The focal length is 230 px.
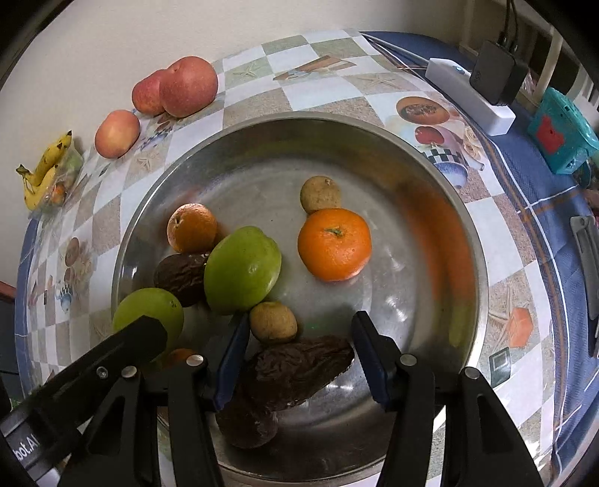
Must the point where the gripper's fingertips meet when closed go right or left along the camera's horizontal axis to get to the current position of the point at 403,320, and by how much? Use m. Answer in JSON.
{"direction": "right", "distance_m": 0.058}

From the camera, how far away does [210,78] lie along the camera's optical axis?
18.1 cm

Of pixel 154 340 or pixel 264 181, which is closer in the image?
pixel 154 340

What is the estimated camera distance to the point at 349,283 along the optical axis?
0.423 ft

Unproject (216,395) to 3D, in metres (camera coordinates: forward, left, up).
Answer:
(0.062, 0.027, -0.045)

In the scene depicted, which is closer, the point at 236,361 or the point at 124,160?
the point at 236,361

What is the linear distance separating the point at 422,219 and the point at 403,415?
4.16 inches

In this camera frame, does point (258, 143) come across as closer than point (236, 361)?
No

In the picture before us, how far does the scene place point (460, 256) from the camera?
0.098 meters

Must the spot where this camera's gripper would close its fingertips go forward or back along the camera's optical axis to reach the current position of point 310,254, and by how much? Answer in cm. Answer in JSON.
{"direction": "back", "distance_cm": 1.9}

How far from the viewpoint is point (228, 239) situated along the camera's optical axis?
11.6cm

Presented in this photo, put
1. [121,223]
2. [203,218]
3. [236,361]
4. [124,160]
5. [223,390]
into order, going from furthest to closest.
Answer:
[124,160] > [121,223] > [203,218] > [236,361] > [223,390]

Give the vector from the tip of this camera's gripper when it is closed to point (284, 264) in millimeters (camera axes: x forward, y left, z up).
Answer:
(10, 9, 32)

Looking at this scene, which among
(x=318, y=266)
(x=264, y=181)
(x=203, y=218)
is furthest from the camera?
(x=264, y=181)

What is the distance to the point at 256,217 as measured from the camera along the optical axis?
0.496 ft

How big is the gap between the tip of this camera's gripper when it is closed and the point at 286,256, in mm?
40

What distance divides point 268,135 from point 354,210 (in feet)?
0.258

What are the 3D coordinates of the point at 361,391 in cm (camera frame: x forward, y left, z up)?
(11.0, -3.6, -7.5)

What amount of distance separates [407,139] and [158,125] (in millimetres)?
296

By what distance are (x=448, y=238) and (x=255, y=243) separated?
102 millimetres

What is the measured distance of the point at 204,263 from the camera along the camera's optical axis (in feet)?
0.420

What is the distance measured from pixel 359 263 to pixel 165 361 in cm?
12.0

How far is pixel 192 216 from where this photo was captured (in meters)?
0.131

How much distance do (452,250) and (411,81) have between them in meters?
0.187

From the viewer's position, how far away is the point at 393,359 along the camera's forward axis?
0.074 m

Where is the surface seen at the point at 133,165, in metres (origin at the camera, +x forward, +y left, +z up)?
(0.200, 0.191, 0.107)

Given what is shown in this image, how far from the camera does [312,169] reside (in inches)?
5.90
